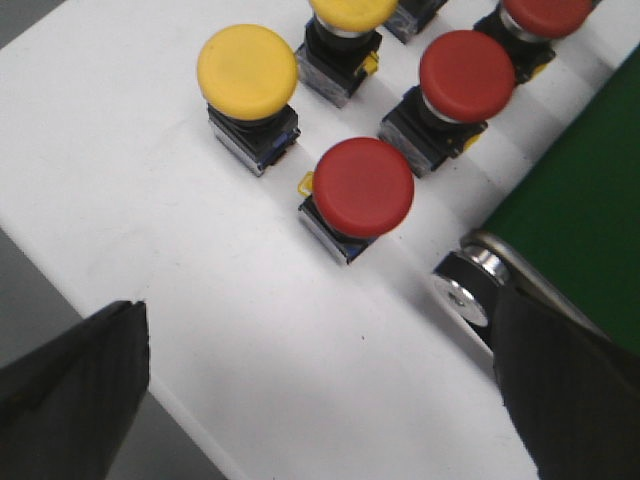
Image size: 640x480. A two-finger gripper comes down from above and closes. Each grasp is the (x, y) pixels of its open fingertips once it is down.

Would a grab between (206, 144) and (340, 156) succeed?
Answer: No

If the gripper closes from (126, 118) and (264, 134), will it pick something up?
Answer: No

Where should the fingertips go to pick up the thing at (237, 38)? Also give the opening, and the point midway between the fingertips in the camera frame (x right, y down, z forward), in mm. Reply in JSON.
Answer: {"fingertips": [[179, 108], [320, 97]], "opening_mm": 61, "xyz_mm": [-30, -50, 213]}

